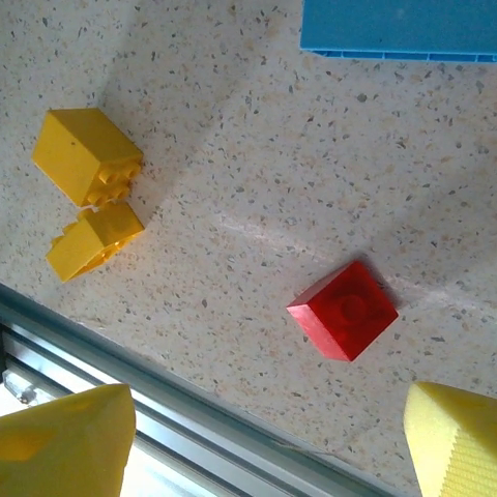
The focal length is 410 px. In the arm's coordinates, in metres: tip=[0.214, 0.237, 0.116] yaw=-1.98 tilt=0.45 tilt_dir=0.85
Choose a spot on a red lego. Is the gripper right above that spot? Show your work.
Red lego: at (345, 310)
Going straight down, the gripper lands at: (362, 262)
Error right in the image ≈ -0.003 m
Error up in the image ≈ -0.018 m
Image right, in the arm's axes = (cos(yaw), sin(yaw)) = (cos(-1.98), sin(-1.98)) = (-0.398, -0.917)
Image up, in the arm's axes = (-sin(yaw), cos(yaw)) = (0.917, -0.398)
Move = error right × image right + error up × image up = -0.003 × (-0.398, -0.917) + (-0.018) × (0.917, -0.398) = (-0.015, 0.010) m
Goal = tip + move = (0.214, 0.237) + (-0.015, 0.010) = (0.199, 0.247) m
Distance to move = √((-0.015)² + 0.010²) = 0.018 m
Lined up (within 0.02 m)? 0.018 < 0.02, so yes
